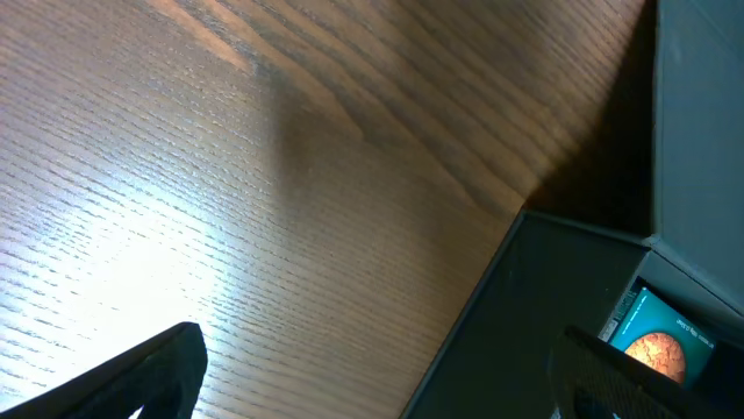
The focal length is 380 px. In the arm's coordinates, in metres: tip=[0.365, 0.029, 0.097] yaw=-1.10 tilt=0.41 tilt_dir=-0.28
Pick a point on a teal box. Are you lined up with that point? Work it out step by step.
Teal box: at (657, 336)
Going straight down, the gripper lands at: (313, 242)
Gap right in the image ≈ 0.191 m
Gap up in the image ≈ -0.057 m
Image right, in the arm's axes = (cos(yaw), sin(yaw)) = (cos(-1.10), sin(-1.10)) = (0.454, -0.891)
Image up, in the arm's axes = (-sin(yaw), cos(yaw)) = (0.891, 0.454)
Move = gap right × image right + gap up × image up = 0.191 × (0.454, -0.891) + (-0.057) × (0.891, 0.454) = (0.036, -0.196) m
Goal = tip + move = (0.365, 0.029) + (0.036, -0.196) = (0.401, -0.167) m
Distance to move = √(0.036² + (-0.196)²) = 0.199 m
Lined up (within 0.02 m)? 0.199 ≥ 0.02, so no
